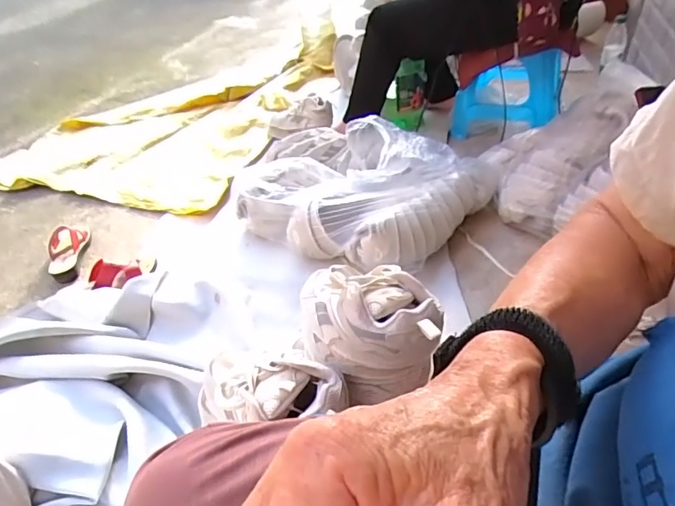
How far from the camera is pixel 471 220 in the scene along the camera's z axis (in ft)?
3.916

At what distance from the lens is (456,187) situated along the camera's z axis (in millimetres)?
1164

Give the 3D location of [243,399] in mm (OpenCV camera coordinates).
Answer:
(-115, 179, 589)

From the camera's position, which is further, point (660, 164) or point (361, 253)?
point (361, 253)

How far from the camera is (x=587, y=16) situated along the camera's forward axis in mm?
2055

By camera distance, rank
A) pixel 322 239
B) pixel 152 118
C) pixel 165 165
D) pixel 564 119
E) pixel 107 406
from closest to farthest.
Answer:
pixel 107 406, pixel 322 239, pixel 564 119, pixel 165 165, pixel 152 118

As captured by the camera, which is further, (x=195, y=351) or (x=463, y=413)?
(x=195, y=351)

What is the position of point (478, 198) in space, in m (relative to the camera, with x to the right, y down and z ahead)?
(0.353, -0.137, 1.211)

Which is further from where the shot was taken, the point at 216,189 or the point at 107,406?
the point at 216,189

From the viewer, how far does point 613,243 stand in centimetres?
27.1

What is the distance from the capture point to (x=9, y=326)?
990 millimetres

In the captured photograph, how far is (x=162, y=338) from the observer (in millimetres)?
1011

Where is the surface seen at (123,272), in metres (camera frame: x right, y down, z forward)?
(-0.510, 0.047, 1.153)

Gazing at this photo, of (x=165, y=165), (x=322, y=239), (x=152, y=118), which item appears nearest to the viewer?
(x=322, y=239)

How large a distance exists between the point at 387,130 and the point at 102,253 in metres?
0.834

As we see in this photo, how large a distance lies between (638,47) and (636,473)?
1.890 meters

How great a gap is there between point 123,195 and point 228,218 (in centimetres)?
45.4

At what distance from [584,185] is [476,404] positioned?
1044mm

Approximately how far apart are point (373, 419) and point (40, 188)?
1921 mm

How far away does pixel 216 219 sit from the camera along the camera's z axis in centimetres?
141.8

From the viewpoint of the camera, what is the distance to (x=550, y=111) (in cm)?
149.1

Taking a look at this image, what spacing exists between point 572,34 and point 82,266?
1452 millimetres

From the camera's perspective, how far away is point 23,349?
935 millimetres
